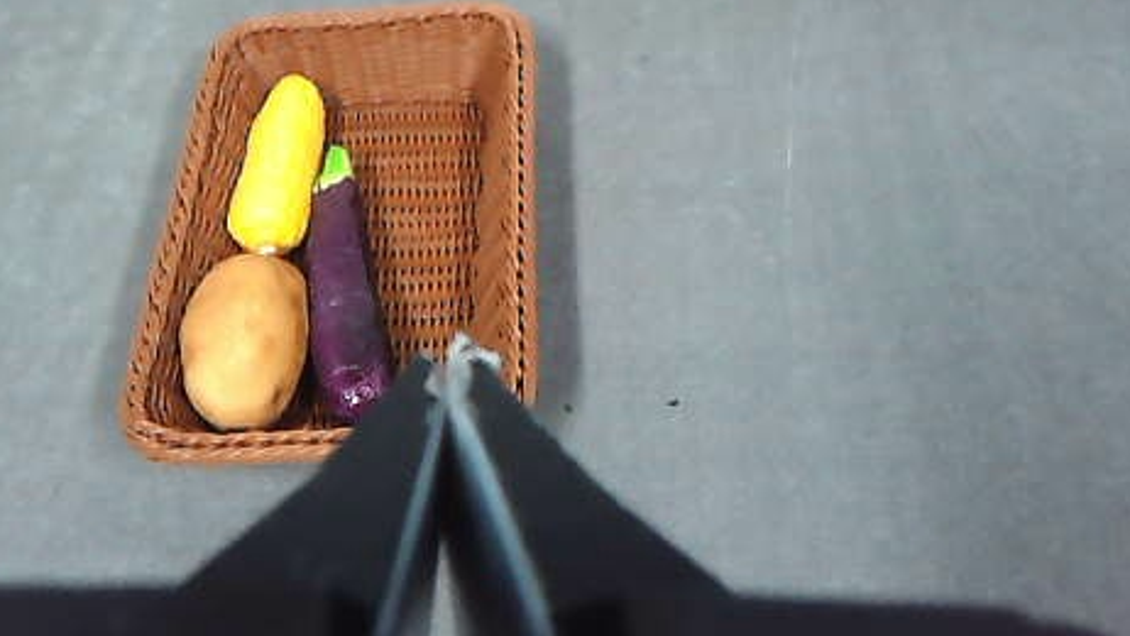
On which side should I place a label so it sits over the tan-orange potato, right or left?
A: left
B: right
A
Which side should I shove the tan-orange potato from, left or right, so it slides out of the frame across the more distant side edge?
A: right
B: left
B
